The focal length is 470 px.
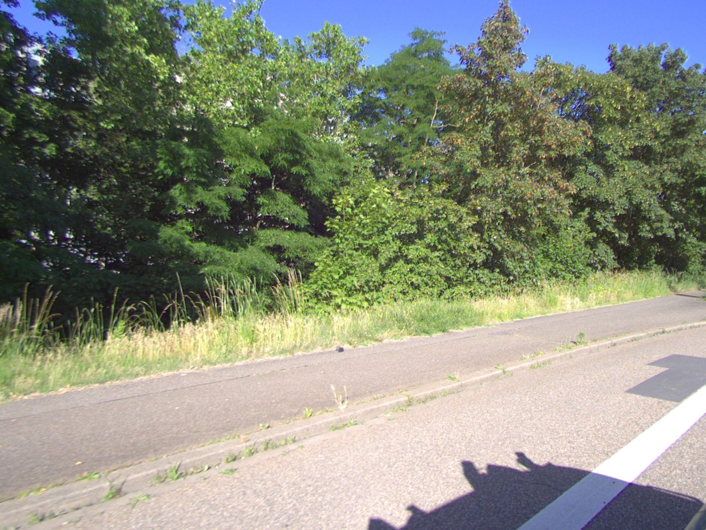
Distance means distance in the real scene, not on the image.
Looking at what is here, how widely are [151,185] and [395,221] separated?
41.8 ft

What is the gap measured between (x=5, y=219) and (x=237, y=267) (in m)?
7.13

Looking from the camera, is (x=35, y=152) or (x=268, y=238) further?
(x=268, y=238)

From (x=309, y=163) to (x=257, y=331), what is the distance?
12.6 m

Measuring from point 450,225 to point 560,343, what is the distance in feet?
15.9

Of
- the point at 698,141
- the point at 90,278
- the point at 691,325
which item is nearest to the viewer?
the point at 691,325

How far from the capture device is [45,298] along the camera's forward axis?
1324 cm

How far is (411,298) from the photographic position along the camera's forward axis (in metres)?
10.8

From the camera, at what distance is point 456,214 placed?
12138 mm

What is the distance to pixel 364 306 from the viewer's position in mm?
10262

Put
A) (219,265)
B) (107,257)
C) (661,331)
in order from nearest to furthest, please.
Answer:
(661,331) < (219,265) < (107,257)

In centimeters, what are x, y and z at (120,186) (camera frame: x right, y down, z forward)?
(-909, -295, 1826)

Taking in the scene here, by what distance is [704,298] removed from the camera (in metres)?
19.0

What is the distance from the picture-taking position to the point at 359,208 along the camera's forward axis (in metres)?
12.8

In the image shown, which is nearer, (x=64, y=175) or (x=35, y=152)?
(x=35, y=152)

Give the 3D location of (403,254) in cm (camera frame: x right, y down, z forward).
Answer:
(147, -29, 1344)

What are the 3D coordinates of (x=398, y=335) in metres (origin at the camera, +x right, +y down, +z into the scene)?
(0.86, 1.28, 8.90)

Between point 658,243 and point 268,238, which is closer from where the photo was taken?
point 268,238

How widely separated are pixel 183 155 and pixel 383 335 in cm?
1101

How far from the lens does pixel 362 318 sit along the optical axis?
9.51m

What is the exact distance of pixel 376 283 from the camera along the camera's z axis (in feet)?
40.9

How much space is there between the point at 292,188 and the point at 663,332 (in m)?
18.7

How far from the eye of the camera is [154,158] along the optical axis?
18.5 metres
